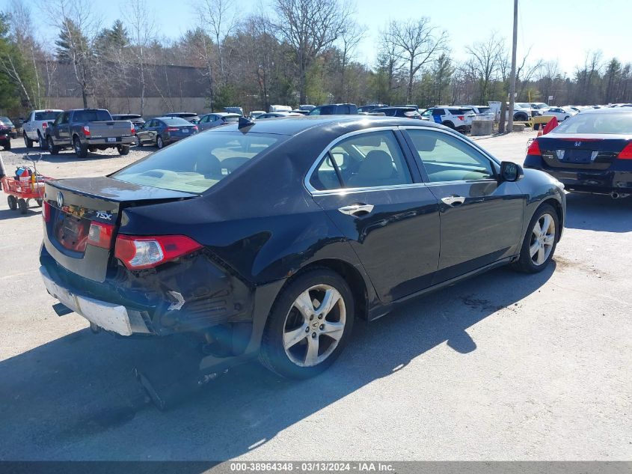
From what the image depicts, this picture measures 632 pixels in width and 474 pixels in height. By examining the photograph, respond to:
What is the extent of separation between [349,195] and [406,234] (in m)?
0.59

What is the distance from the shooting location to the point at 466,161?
4.71 metres

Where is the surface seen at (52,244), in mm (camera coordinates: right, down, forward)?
(-1780, 51, 3471)

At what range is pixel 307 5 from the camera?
54.2 m

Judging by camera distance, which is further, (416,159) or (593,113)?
(593,113)

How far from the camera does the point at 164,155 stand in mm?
4078

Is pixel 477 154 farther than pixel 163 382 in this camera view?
Yes

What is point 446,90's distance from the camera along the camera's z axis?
205 feet

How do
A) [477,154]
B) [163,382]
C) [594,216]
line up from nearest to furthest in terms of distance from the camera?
[163,382] → [477,154] → [594,216]

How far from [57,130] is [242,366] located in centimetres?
2064

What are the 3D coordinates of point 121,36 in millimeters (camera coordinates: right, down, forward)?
(-25053, -25824, 66125)

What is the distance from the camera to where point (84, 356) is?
377 cm

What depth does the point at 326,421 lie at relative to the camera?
2996mm

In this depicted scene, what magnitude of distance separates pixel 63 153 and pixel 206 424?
2361cm

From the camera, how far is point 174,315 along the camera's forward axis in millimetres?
2783

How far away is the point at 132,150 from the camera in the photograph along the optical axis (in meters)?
24.1

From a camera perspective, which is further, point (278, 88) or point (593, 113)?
point (278, 88)

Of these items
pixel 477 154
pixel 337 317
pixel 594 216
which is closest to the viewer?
pixel 337 317

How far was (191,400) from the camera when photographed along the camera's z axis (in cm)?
323

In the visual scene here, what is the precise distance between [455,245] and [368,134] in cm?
121

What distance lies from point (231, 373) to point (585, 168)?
6.89 metres

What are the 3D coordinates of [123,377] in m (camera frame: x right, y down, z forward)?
(-1.30, 0.95, 3.47)

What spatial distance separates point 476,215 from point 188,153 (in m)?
2.44
